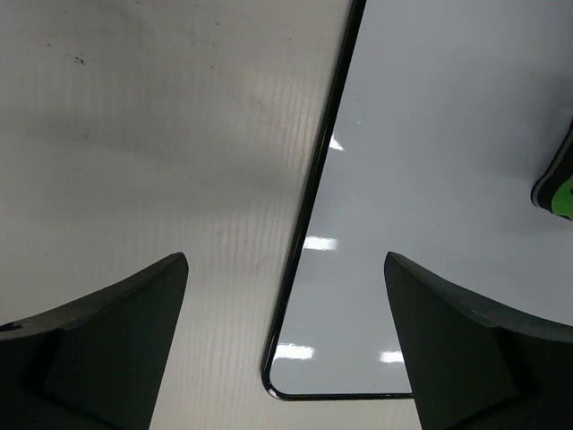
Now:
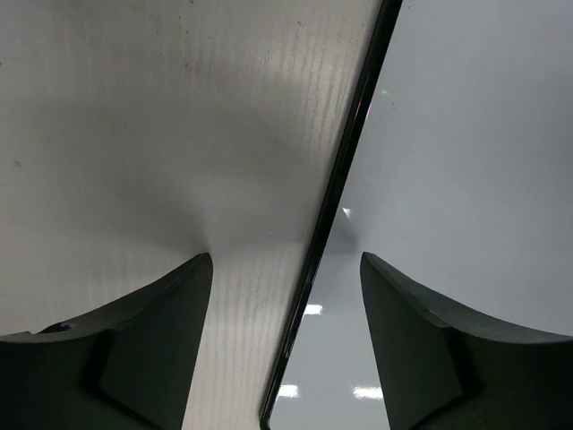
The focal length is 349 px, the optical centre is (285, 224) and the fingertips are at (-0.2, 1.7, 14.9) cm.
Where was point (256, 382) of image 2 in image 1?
[259, 335]
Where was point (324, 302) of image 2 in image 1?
[315, 264]
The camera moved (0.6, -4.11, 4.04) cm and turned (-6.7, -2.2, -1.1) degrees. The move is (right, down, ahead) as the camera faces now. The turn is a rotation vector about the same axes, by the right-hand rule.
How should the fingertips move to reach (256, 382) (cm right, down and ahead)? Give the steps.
Match in image 1: (259, 335)
Lens distortion: small
Without the rotation = (259, 335) rotated by (6.7, 2.2, 1.1) degrees = (271, 291)
Shift in y = 291 - 382 = -91 px
Pixels from centre = 291 - 224 = 67 px
Depth = (focal length * move down - pixels from centre * move ahead) / shift = (349 * (-4.11) - 67 * 4.04) / (-91) = (-1434.39 - 270.68) / (-91) = -1705.07 / (-91) = 18.7 cm
Right of the camera = (x - centre x) * depth / focal length = (256 - 285) * 18.7 / 349 = -1.6 cm
Down from the camera = (y - centre y) * depth / focal length = (382 - 224) * 18.7 / 349 = 8.5 cm
Offset = (right, down, depth) - fingertips = (-1.6, 8.5, 18.7) - (-0.2, 1.7, 14.9) = (-1.4, 6.8, 3.8) cm
Would the fingertips close on that exact spot? no
